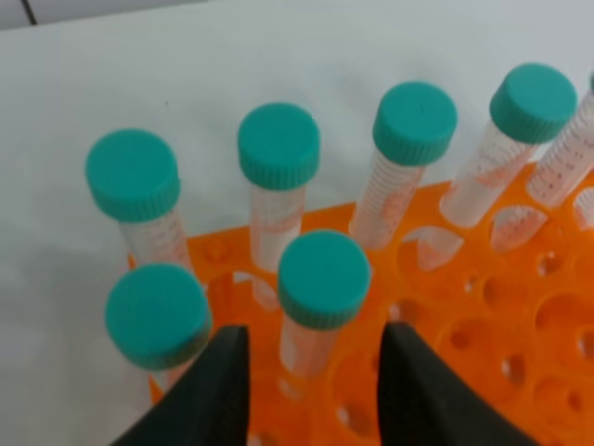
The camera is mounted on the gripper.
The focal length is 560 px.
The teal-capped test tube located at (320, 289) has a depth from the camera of 11.5 cm.
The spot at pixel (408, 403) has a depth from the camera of 9.0 cm.
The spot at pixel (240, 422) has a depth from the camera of 8.3 cm.
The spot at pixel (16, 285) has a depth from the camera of 22.5 cm.
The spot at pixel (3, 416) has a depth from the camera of 20.0 cm.
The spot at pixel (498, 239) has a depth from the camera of 21.4 cm.
